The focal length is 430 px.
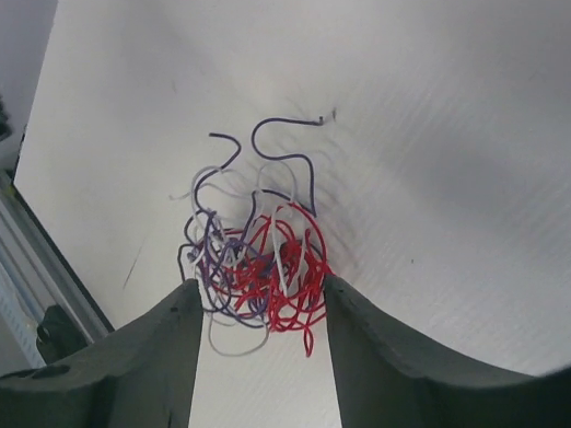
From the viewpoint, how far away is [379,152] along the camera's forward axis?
8.82 inches

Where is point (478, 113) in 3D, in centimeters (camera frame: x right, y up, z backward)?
(8.6, 4.5, -19.6)

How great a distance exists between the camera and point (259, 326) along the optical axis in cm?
27.5

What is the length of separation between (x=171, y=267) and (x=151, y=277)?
0.028 metres

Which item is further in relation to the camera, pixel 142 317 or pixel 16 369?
pixel 16 369

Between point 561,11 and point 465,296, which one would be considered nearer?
point 561,11

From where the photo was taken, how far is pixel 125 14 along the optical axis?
0.326 meters

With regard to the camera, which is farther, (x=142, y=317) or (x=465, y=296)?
(x=465, y=296)

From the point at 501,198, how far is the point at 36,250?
1.464ft

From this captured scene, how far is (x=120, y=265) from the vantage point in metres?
0.362

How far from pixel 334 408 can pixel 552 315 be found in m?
0.132

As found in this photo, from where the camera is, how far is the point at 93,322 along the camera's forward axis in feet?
1.310

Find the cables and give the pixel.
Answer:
[260, 263]

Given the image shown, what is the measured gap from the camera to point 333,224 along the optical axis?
243 millimetres

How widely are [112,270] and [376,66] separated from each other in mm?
279

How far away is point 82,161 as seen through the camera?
1.243ft

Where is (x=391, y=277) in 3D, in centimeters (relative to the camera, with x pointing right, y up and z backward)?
(5.6, -3.4, -22.7)

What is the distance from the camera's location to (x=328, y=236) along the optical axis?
9.66 inches
